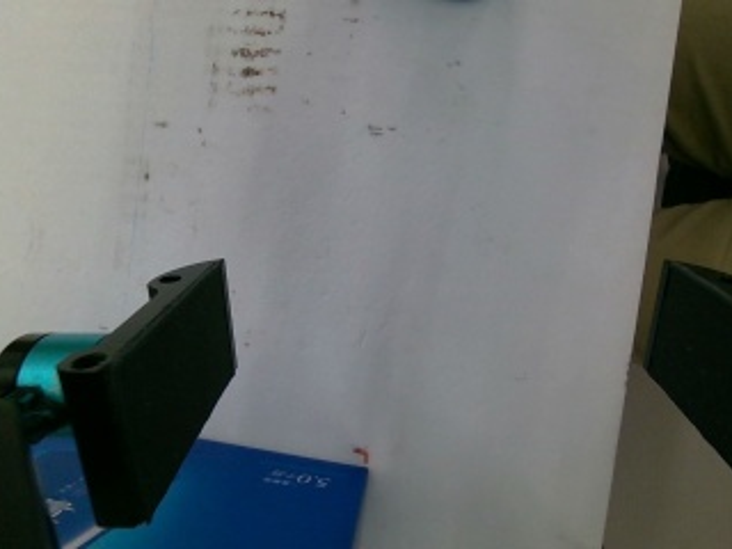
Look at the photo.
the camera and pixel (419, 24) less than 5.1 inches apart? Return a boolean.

false

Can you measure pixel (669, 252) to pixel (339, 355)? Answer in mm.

About 301 millimeters.

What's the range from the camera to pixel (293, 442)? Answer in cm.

Approximately 29.5 centimeters.

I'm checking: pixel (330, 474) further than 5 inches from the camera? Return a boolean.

true

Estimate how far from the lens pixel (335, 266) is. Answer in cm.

About 28.9 centimeters.

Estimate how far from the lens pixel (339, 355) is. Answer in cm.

Maybe 29.1 centimeters.

